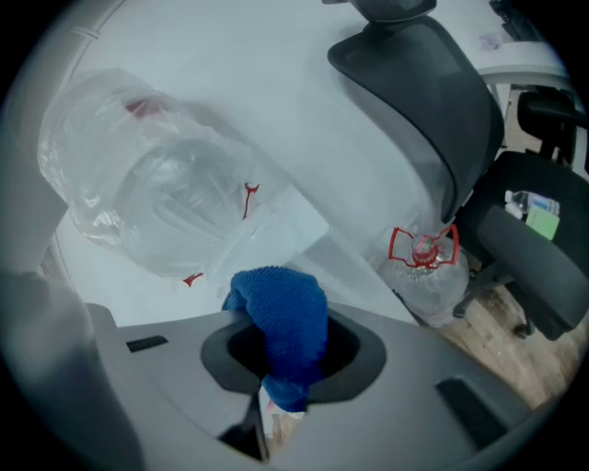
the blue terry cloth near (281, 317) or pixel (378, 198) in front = blue terry cloth near (281, 317)
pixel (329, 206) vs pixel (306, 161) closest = pixel (306, 161)
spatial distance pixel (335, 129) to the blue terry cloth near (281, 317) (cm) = 40
